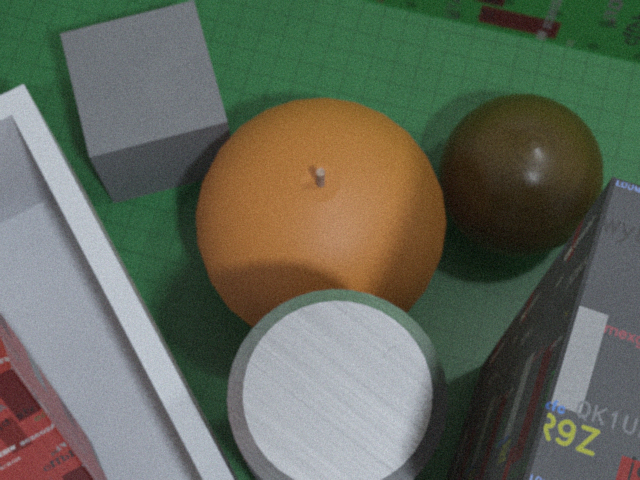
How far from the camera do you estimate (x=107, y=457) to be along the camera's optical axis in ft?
1.307

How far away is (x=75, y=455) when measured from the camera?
34.6cm

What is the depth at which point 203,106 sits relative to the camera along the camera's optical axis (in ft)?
1.276

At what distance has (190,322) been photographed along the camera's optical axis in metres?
0.415

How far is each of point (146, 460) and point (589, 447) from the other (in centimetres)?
22.1

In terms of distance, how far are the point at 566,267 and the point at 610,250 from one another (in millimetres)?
32

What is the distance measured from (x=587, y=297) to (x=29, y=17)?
302mm

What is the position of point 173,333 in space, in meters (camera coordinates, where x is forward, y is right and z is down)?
(0.414, -0.053, 0.034)

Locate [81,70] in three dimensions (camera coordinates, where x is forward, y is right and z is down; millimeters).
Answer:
(393, -81, -58)

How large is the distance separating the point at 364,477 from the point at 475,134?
15.3 centimetres

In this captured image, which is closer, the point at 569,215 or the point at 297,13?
the point at 569,215

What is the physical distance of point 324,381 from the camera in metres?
0.274

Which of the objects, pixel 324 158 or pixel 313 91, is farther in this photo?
pixel 313 91

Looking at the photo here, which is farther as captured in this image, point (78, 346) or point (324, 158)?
point (78, 346)

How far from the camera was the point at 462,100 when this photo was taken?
441 millimetres

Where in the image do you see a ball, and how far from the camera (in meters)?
(520, 174), 0.374 meters

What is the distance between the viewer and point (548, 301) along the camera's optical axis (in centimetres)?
26.5

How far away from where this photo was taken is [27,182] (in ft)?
1.330
